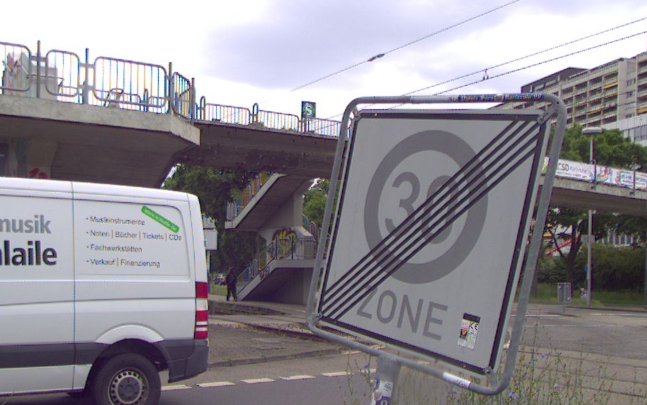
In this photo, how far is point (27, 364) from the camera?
6.13m

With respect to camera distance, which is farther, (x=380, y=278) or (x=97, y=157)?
(x=97, y=157)

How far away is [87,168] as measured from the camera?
615 inches

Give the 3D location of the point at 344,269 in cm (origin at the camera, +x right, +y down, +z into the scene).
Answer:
(8, 25, 270)

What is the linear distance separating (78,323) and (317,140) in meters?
19.5

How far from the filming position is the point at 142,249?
6.94 metres

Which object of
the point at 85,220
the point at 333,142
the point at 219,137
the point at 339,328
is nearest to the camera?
the point at 339,328

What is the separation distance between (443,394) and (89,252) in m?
4.64

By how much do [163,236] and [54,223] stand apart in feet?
3.70

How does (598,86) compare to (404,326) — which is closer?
(598,86)

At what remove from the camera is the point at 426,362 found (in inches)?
470

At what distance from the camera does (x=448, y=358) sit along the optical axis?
41.8 feet

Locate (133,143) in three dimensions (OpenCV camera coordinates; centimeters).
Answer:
(-416, -125, 1509)

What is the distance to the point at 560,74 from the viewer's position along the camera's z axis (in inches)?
89.9

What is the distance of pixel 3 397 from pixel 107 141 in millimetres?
8211

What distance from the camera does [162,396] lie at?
7984 mm

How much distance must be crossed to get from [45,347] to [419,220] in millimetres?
4923

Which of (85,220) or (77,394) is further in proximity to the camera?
(77,394)

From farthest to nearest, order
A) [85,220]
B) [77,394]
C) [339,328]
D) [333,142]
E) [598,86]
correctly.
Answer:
[333,142] → [77,394] → [85,220] → [339,328] → [598,86]

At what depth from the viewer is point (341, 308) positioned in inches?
105

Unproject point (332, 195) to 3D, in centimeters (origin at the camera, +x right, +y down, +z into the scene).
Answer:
(3, -3, 279)

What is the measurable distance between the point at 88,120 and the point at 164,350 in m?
7.05

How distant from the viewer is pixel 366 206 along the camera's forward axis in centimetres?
267
